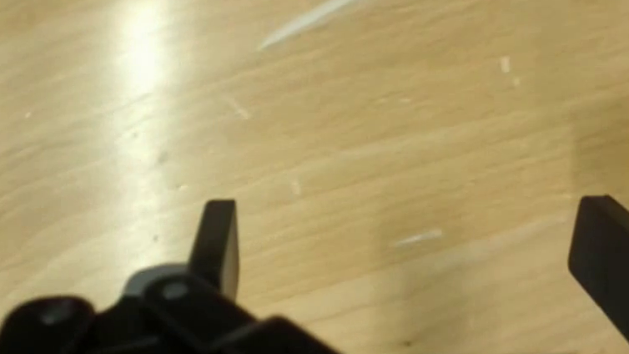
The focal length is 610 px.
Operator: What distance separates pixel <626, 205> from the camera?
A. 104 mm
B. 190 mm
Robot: B
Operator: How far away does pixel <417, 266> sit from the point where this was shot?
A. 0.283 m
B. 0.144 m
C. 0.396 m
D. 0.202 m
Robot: D
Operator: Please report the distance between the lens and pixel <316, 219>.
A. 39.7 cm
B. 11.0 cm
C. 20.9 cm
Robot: C
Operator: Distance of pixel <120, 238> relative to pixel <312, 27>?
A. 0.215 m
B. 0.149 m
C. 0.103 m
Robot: C
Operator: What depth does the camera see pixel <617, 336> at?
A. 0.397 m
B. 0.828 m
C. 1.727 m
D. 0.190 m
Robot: D
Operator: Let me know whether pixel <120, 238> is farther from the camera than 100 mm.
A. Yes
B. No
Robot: A
